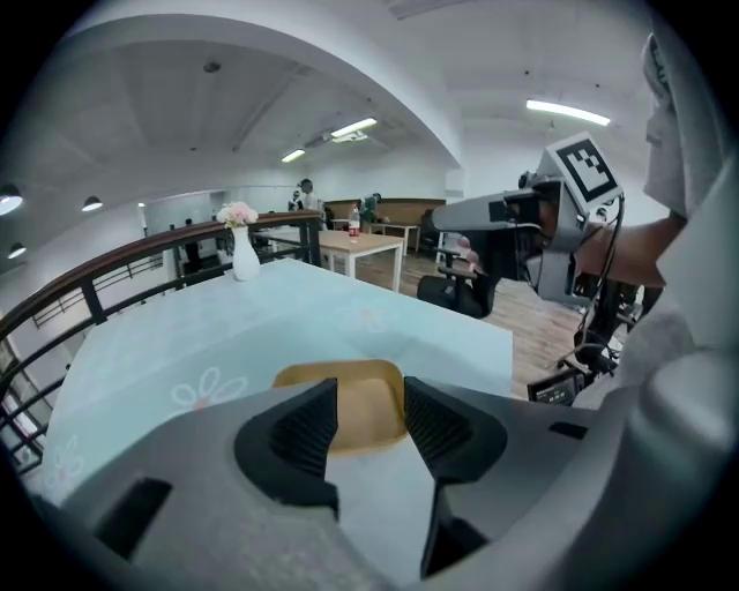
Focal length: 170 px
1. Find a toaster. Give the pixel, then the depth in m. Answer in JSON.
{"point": null, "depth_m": null}
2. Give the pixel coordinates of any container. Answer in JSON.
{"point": [348, 398]}
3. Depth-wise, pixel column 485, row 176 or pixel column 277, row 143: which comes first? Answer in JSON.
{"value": "pixel column 485, row 176"}
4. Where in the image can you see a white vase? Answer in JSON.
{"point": [245, 257]}
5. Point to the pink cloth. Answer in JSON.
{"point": null}
